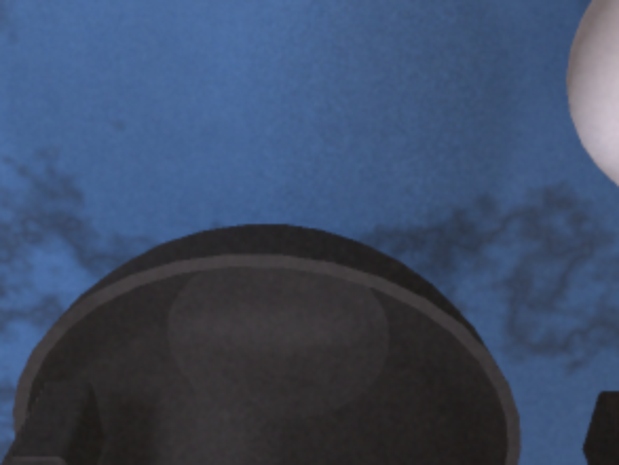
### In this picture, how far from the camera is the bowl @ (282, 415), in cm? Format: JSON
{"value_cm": 22.9}

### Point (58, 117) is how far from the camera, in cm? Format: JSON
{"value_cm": 18.1}

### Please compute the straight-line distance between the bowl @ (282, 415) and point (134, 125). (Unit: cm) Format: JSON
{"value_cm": 10.2}

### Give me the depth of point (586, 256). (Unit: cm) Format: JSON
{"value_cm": 19.9}

